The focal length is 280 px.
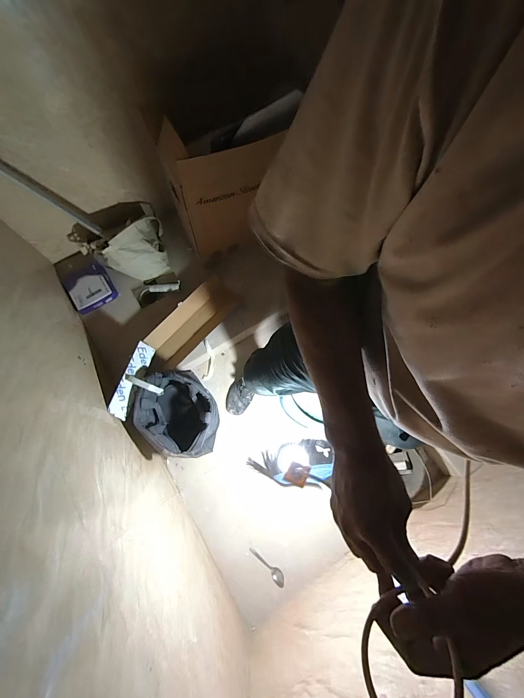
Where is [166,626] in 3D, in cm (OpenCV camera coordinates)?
(-22.3, 65.1, 66.4)

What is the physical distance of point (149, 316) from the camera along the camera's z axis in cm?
129.4

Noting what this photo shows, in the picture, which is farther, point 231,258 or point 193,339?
point 231,258

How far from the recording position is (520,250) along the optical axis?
0.446 feet

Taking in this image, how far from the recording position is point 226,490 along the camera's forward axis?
118.4 centimetres

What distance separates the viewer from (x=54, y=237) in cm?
124.2

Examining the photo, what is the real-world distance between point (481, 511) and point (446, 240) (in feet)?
3.48

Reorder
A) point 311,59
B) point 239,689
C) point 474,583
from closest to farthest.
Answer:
point 474,583
point 239,689
point 311,59

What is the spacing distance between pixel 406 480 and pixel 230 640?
79.1 centimetres

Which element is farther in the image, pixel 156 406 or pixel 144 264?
pixel 144 264

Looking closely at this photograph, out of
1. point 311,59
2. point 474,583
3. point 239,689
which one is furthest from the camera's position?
point 311,59

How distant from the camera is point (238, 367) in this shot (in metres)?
1.35

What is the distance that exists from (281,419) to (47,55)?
4.698 ft

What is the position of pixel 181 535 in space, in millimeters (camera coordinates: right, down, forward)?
(-307, 711, 1082)

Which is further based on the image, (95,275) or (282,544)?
(95,275)

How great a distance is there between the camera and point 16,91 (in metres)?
0.83

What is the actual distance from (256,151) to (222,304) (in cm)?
60.9

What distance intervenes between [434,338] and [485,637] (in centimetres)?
26.1

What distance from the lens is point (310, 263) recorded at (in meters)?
0.28

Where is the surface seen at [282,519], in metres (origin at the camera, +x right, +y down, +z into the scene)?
(0.084, 0.697, 1.156)

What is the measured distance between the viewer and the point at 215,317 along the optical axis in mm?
1296

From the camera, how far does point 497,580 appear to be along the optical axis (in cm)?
25.0

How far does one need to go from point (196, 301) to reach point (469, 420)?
3.715ft
